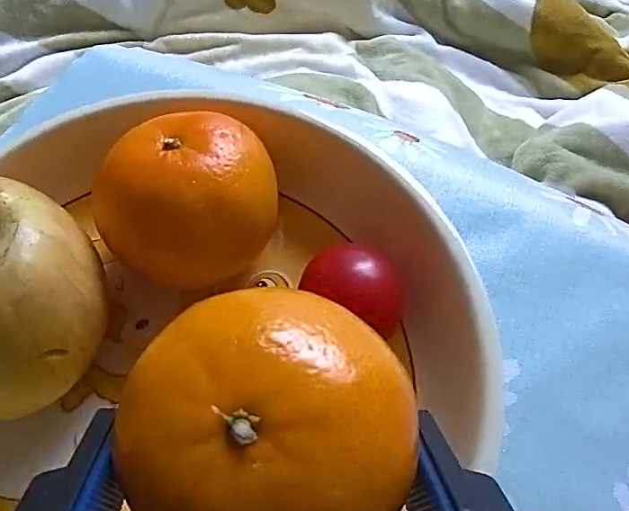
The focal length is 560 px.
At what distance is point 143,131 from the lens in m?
0.159

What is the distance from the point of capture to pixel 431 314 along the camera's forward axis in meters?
0.158

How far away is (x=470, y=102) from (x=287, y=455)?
1.512ft

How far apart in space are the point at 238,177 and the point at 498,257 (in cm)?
10.2

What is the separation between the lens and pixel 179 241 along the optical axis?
5.92 inches

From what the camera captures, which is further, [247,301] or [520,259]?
[520,259]

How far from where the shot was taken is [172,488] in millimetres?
82

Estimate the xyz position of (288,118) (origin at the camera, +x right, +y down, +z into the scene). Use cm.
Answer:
(-0.8, -4.6, 18.2)

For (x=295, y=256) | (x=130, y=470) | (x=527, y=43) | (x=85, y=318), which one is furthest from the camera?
(x=527, y=43)

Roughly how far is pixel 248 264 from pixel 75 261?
0.173 ft

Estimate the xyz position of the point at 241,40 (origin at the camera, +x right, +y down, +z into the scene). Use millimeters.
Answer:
(-71, -222, 538)

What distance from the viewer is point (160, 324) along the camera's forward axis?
17.4 centimetres

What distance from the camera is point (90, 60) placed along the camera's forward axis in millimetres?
256

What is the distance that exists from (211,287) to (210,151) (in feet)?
0.154

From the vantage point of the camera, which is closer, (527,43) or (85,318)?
(85,318)

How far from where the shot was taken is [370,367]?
9.2cm

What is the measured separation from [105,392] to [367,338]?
0.337ft

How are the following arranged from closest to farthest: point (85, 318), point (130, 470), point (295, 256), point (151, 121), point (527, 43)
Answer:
point (130, 470)
point (85, 318)
point (151, 121)
point (295, 256)
point (527, 43)

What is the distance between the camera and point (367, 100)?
42.9 centimetres

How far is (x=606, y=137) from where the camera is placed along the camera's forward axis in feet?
1.276

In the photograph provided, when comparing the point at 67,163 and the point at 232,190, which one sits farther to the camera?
the point at 67,163

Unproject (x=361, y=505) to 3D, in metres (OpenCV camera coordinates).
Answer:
(0.008, 0.040, 0.082)

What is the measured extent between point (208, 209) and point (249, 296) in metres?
0.056
